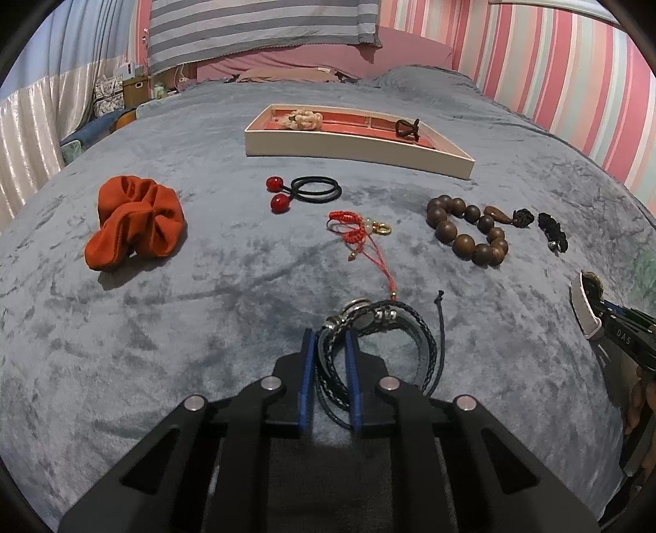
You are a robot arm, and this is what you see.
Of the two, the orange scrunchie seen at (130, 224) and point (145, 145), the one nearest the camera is the orange scrunchie seen at (130, 224).
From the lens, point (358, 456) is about 0.086 m away.
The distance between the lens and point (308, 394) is 0.074 m.
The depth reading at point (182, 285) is 0.145 m.
